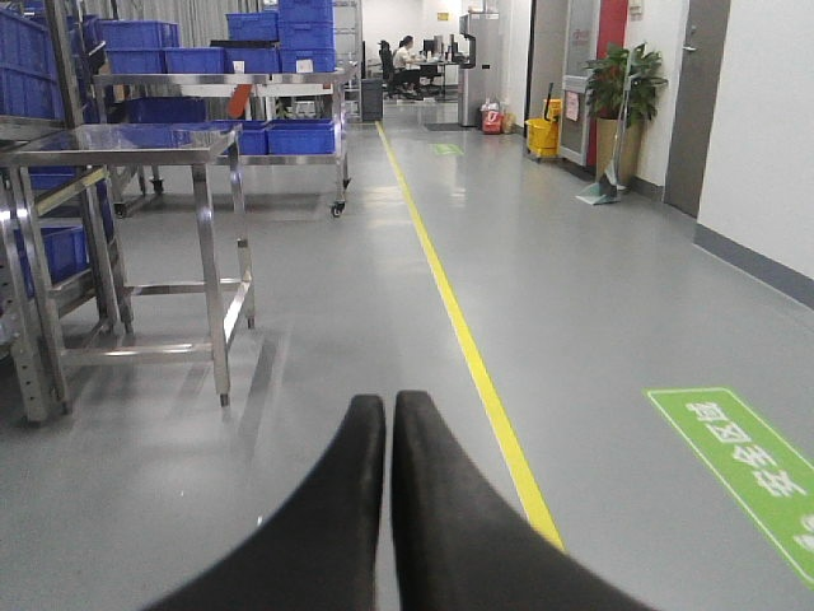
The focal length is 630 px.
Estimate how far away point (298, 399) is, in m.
1.93
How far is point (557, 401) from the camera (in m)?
1.92
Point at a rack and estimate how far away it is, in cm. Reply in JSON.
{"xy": [185, 82], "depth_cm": 381.5}
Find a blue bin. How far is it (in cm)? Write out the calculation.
Location: (207, 60)
Edge pixels: (165, 60), (225, 60)
Size in the image = 225 - 165 = 60 px
Actual size ≈ 36.6 cm
Depth = focal length × actual size / size in the image = 630 × 36.6 / 60 = 384.3 cm
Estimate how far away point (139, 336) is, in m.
2.35
